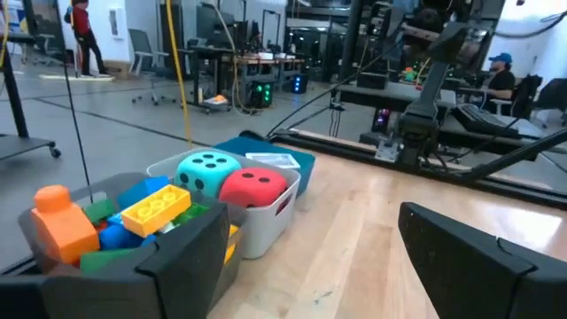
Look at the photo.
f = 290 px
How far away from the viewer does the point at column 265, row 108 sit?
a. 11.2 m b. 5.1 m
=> b.
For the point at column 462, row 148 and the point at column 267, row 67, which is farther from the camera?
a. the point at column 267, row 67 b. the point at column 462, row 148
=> a.
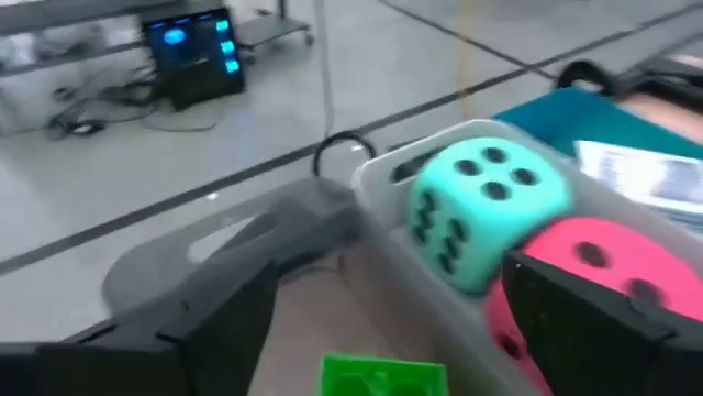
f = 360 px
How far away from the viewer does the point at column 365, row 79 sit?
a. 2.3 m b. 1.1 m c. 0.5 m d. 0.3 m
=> a.
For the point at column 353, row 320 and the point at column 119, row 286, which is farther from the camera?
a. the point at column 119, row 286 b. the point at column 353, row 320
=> b.
